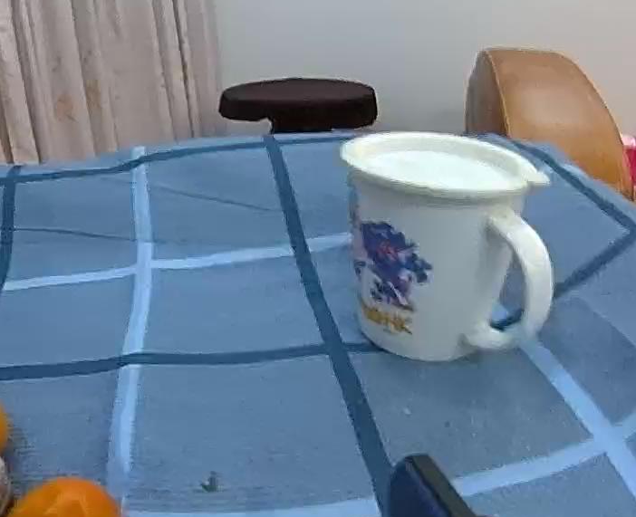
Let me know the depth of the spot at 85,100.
171.4 centimetres.
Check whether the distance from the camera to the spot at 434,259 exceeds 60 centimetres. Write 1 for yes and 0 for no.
0
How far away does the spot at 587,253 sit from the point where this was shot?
Roughly 31.0 centimetres.
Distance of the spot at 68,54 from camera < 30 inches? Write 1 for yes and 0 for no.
0
